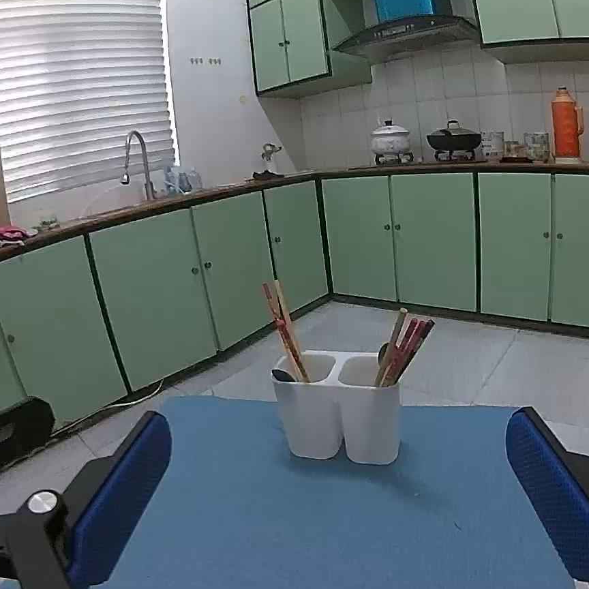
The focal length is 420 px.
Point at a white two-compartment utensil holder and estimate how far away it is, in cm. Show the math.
Location: (339, 405)
Endpoints: (278, 407), (399, 407)
Apparent size = 399 - 278 = 121 px
True size ≈ 14.2 cm
Depth = focal length · true size / apparent size = 420 · 14.2 / 121 = 49.3 cm
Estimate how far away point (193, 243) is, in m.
1.74
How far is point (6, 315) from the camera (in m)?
1.13
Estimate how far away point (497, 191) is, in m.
1.76
